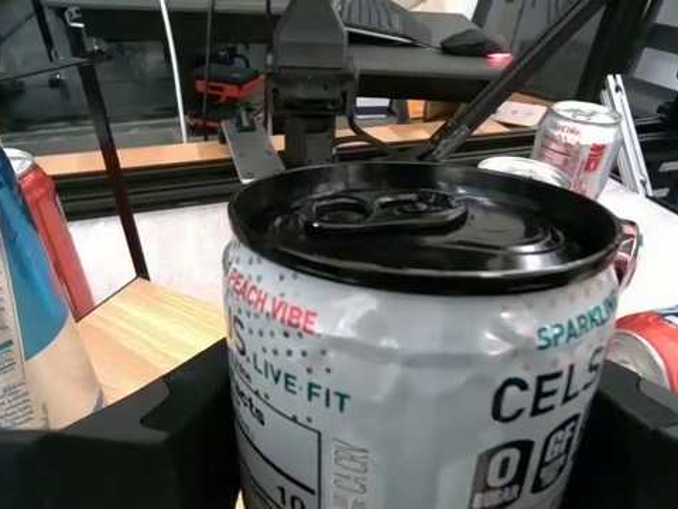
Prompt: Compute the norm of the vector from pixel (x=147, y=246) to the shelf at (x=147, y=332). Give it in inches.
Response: 6.5

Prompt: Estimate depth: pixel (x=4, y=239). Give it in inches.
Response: 5.5

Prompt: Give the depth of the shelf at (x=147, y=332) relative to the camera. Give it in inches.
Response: 10.2

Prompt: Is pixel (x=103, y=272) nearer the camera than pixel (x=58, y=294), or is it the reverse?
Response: pixel (x=58, y=294)

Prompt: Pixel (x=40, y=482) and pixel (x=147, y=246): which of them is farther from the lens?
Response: pixel (x=147, y=246)

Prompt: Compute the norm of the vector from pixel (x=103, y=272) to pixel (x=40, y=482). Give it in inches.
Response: 14.8

